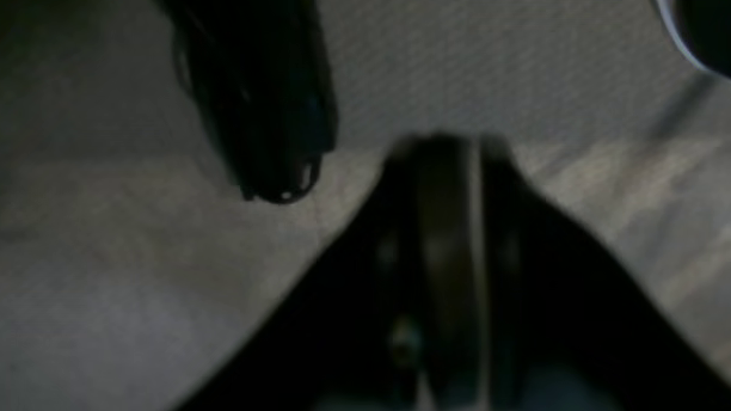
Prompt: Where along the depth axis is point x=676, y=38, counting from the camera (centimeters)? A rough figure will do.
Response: 23 cm

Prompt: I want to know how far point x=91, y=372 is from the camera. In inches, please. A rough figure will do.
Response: 12 in

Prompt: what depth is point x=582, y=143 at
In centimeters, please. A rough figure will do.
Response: 25 cm

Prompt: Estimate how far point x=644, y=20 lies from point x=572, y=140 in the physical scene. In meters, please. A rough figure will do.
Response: 0.05 m

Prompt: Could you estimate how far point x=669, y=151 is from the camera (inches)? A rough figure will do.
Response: 10 in

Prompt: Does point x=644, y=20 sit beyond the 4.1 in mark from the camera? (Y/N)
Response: Y

